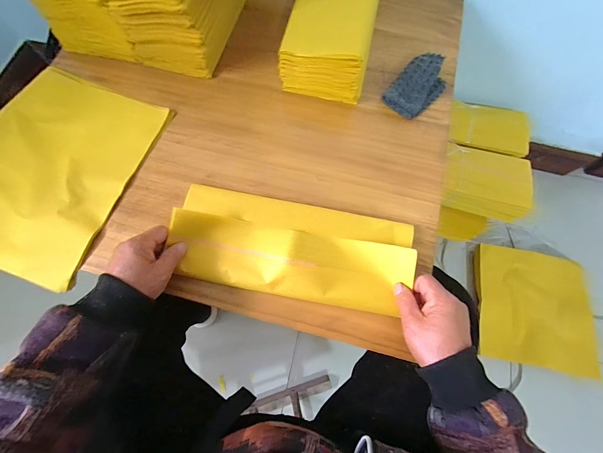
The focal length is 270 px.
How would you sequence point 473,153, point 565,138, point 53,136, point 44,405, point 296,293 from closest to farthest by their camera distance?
point 44,405
point 296,293
point 53,136
point 473,153
point 565,138

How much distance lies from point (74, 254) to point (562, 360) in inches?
43.98

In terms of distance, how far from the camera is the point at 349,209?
1.315ft

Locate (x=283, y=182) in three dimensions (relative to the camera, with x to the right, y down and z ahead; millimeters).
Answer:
(-27, -65, 412)

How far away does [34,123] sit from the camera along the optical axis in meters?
0.431

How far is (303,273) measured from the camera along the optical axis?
0.341 meters

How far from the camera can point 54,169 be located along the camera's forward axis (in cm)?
40.0

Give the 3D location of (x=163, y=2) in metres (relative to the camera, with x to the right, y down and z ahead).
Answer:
(-0.182, -0.295, 0.360)

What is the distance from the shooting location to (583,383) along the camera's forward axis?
28.32 inches

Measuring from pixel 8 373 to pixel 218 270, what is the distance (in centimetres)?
19.4

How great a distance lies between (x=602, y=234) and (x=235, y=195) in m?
1.384

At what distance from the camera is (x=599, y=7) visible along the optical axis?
0.752 metres

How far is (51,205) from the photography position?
0.381 meters

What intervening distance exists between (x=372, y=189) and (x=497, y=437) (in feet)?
0.977

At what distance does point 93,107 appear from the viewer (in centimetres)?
43.7

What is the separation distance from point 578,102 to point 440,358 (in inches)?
40.18

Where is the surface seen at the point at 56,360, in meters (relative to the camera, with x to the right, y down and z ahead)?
(-0.214, 0.118, 0.240)

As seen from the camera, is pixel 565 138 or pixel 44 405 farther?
pixel 565 138

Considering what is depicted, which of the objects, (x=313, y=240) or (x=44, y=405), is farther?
(x=313, y=240)

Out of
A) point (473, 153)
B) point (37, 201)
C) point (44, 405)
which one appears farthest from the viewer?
point (473, 153)

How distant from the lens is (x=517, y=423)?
0.785ft

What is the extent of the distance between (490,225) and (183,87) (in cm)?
89.0
